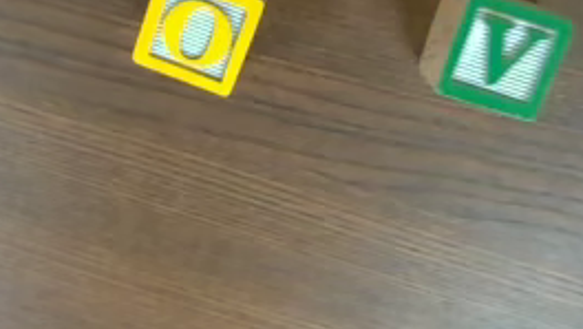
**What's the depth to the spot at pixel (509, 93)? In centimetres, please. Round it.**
20 centimetres.

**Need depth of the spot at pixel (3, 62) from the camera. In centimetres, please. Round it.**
23 centimetres.

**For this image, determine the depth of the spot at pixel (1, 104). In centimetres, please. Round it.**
24 centimetres.

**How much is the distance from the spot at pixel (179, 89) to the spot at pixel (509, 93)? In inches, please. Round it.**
4 inches.

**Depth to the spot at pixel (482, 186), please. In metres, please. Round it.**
0.25 metres.

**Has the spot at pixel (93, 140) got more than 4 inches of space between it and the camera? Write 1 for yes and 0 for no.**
1

